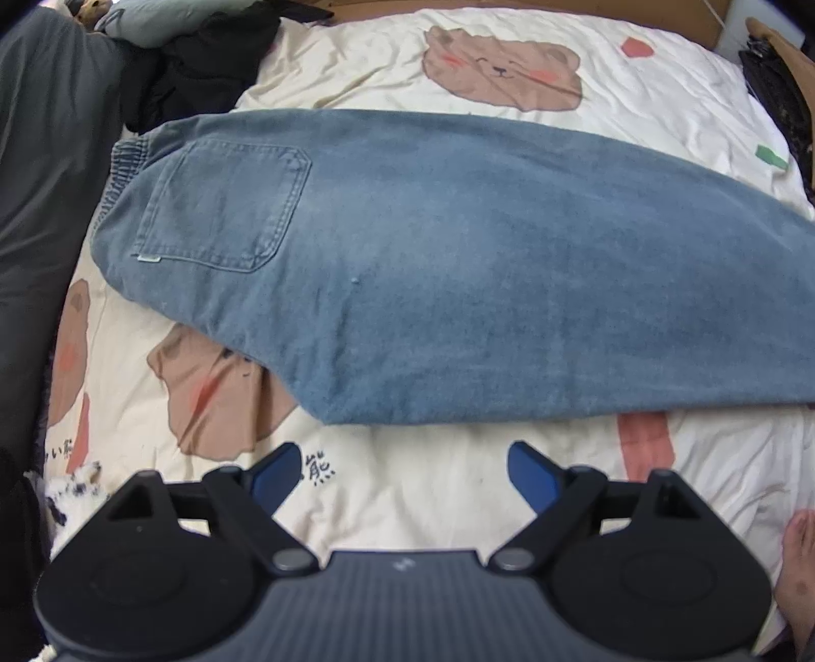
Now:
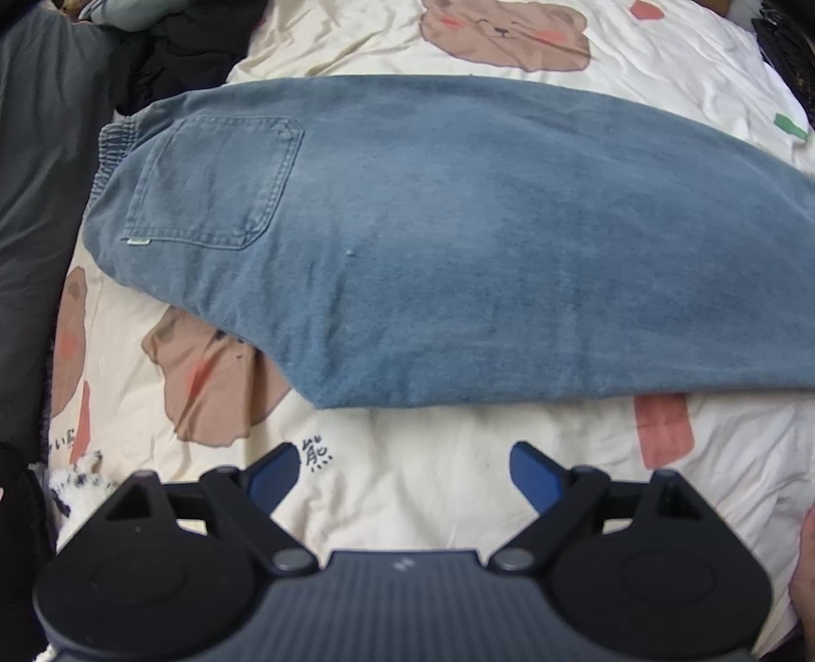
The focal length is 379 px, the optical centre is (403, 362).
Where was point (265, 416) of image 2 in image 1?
[270, 432]
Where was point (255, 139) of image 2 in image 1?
[265, 167]
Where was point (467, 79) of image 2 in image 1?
[466, 118]
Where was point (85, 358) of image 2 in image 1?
[86, 370]
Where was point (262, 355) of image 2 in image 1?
[269, 374]
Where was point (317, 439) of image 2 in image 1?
[320, 455]
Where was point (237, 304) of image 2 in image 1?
[246, 325]
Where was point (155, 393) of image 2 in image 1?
[158, 408]
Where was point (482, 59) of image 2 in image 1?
[480, 98]
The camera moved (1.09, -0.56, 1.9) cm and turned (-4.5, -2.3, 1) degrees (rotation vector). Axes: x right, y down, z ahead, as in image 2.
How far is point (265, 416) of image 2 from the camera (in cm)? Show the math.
In image 1: (270, 432)
Lens distortion: small
Without the rotation = (270, 432) rotated by (4.5, 2.3, -1) degrees = (289, 403)
Disparity in x = 289 − 265 = 24 px
Pixels from centre = 289 − 403 = -114 px
Depth = (focal length × move right − pixels from centre × move ahead) / disparity = (379 × 1.09 − (-114) × 1.9) / 24 = (413.11 − (-216.6)) / 24 = 629.71 / 24 = 26.2 cm
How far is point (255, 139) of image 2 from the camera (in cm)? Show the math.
In image 1: (265, 167)
Lens distortion: too large to triangulate
Depth ≈ 29.4 cm
